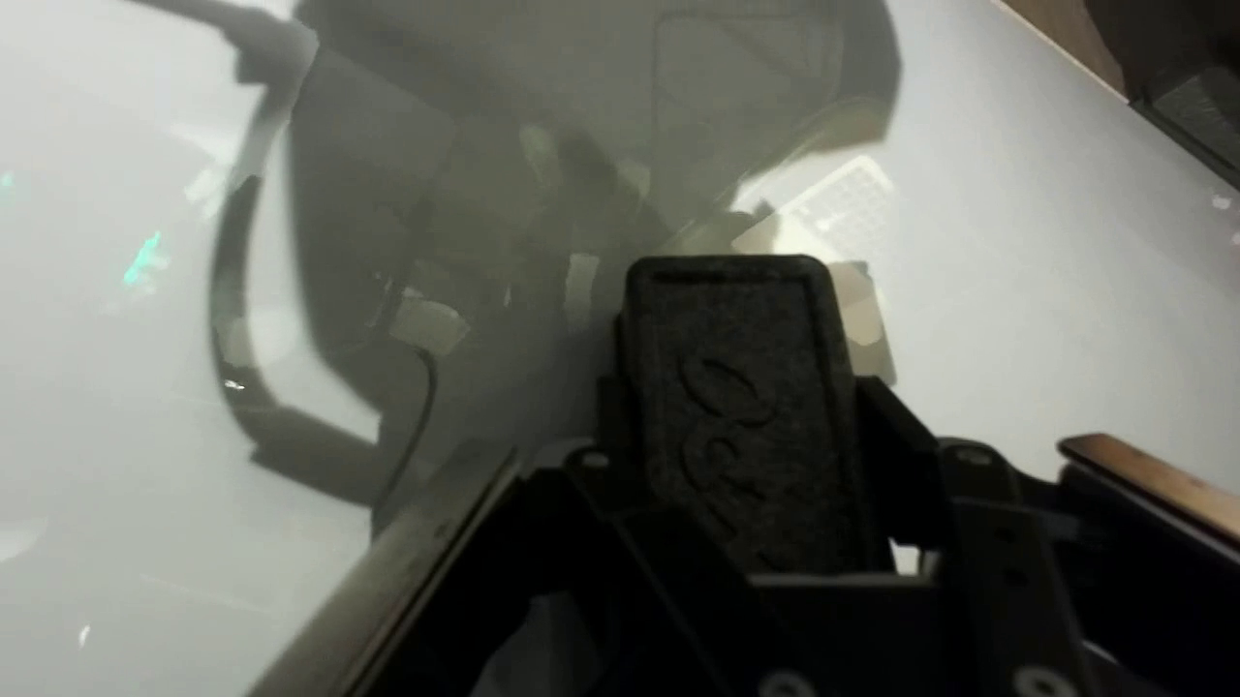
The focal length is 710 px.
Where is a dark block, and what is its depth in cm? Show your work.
Pixel: (740, 386)
Edge pixels: (637, 439), (855, 398)
Apparent span = √((855 − 637)² + (439 − 398)²) = 222 px
Actual span ≈ 4.8 cm
Distance = focal length × actual span ÷ apparent span = 710 × 4.8 ÷ 222 = 15.4 cm
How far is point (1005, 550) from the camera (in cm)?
9.3
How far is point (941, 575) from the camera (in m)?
0.098
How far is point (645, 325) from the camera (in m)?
0.154
